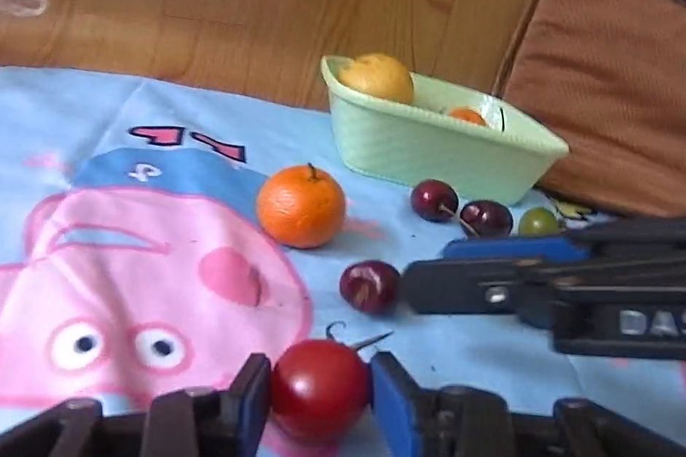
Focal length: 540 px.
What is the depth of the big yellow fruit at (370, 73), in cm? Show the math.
True size ≈ 5.7 cm
Edge pixels: (345, 66), (414, 85)
Apparent size = sqrt((414 - 345)^2 + (85 - 66)^2) = 72 px
Distance from the camera = focal length * true size / apparent size = 540 * 5.7 / 72 = 42.8 cm
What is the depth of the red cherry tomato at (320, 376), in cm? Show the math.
True size ≈ 3.0 cm
Edge pixels: (320, 340), (320, 442)
Apparent size = 442 - 340 = 102 px
Distance from the camera = focal length * true size / apparent size = 540 * 3.0 / 102 = 15.9 cm
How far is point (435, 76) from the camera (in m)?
0.518
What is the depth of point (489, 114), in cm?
46.6
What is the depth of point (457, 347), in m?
0.219
